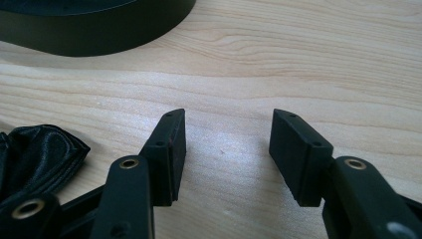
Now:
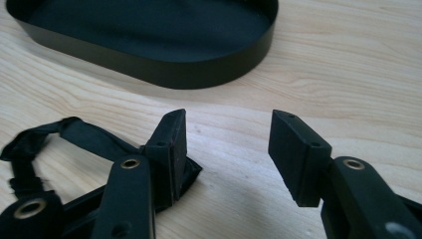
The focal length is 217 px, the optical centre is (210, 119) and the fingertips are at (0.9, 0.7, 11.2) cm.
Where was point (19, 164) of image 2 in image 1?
out of view
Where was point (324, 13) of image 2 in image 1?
out of view
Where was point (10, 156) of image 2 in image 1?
out of view
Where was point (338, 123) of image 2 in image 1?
[267, 82]
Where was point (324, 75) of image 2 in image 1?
[254, 30]
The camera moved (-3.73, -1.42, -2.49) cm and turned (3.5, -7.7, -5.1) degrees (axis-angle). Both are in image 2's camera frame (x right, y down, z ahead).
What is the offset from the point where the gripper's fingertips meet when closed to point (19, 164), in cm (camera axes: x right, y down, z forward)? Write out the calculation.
Same point in image 1: out of view, so can't triangulate
Depth ≈ 14.5 cm
Right of the camera ≈ -12.9 cm
Down from the camera ≈ 3.1 cm
Offset = (right, down, depth) − fingertips = (-12.9, 3.1, 14.5) − (0.9, 0.7, 11.2) = (-13.8, 2.4, 3.3) cm
Between the fingers? no
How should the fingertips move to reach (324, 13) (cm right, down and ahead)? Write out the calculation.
Same point in image 1: out of view, so can't triangulate
Depth ≈ 22.7 cm
Right of the camera ≈ 12.1 cm
Down from the camera ≈ -11.2 cm
Offset = (right, down, depth) − fingertips = (12.1, -11.2, 22.7) − (0.9, 0.7, 11.2) = (11.2, -11.9, 11.5) cm
Between the fingers? no
